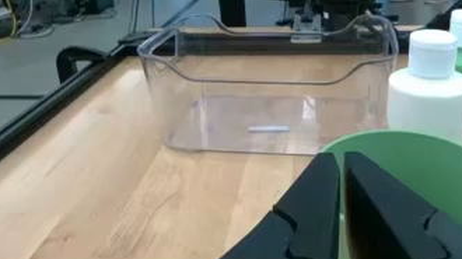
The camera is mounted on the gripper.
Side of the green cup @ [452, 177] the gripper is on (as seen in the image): left
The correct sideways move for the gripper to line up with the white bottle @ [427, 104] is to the right.
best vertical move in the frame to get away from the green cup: up
